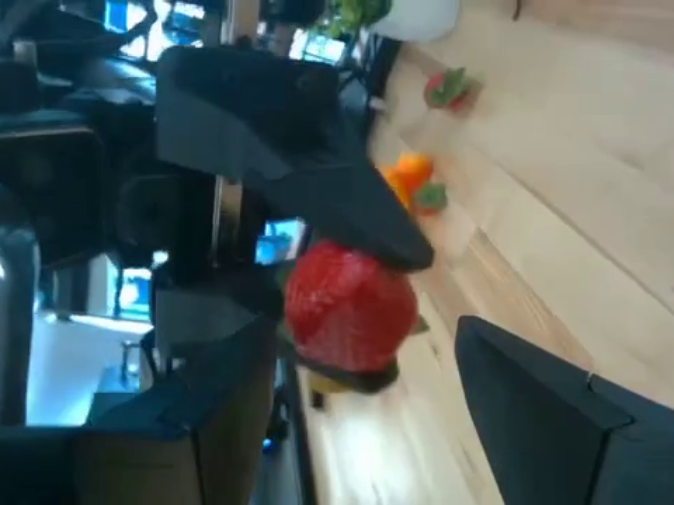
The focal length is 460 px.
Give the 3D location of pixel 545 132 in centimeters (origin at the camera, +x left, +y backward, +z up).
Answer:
(-13.3, -29.0, 7.6)

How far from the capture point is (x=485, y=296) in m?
0.318

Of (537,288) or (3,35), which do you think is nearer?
(3,35)

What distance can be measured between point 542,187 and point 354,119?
335mm

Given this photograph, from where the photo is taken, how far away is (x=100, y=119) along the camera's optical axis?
0.139 m

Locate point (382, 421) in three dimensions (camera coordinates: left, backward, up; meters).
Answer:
(-0.043, -0.425, -0.159)

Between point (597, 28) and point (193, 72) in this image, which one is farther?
point (597, 28)

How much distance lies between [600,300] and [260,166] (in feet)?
0.656

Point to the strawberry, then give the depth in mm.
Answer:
(351, 309), 102 mm

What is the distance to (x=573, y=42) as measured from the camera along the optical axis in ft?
0.917

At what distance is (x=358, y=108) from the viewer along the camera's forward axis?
0.568m

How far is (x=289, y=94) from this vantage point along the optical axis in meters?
0.131

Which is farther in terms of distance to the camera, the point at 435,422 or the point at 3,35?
the point at 435,422

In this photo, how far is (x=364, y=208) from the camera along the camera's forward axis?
104 mm

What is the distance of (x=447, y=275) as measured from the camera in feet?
1.206

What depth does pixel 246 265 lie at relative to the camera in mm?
161

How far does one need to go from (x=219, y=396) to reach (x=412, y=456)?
1.137 ft

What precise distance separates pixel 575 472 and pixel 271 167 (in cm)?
8.6
